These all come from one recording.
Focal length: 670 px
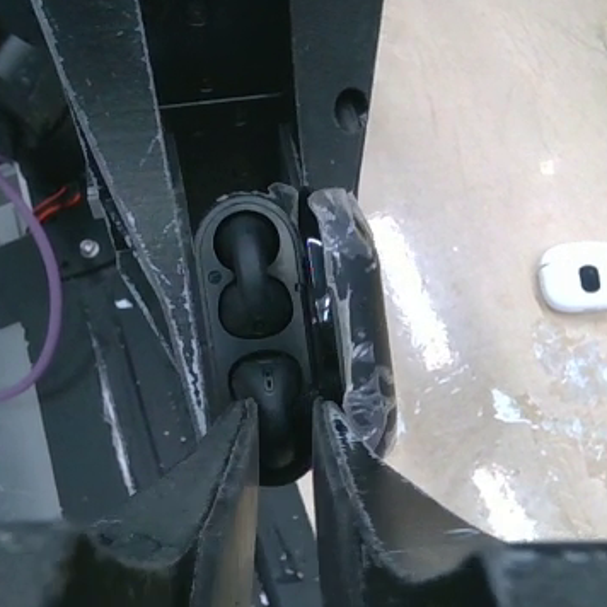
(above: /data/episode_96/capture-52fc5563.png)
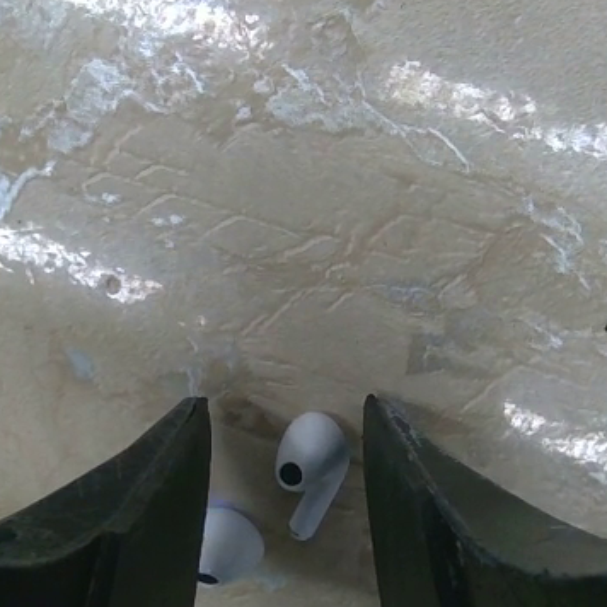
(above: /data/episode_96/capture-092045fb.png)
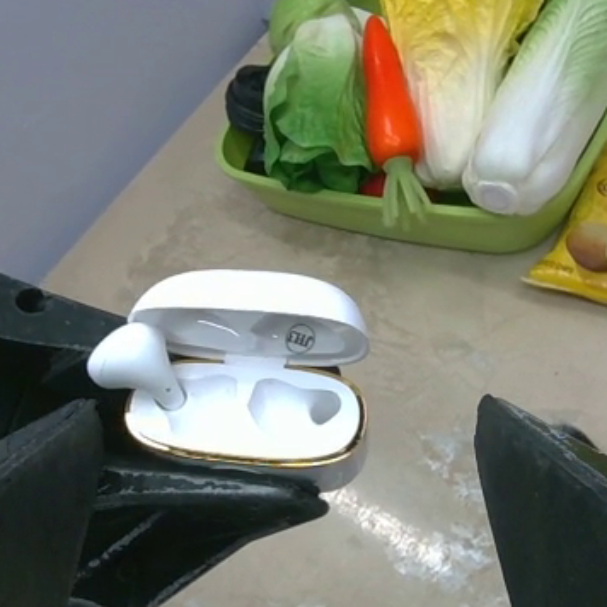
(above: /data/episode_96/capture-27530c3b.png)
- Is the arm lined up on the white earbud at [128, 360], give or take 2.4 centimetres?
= no
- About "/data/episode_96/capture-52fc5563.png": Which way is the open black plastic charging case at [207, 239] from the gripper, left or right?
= left
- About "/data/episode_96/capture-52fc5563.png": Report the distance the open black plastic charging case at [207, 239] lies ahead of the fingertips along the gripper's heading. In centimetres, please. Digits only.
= 2.9
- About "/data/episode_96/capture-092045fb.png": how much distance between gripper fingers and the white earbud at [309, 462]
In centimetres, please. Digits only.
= 1.2
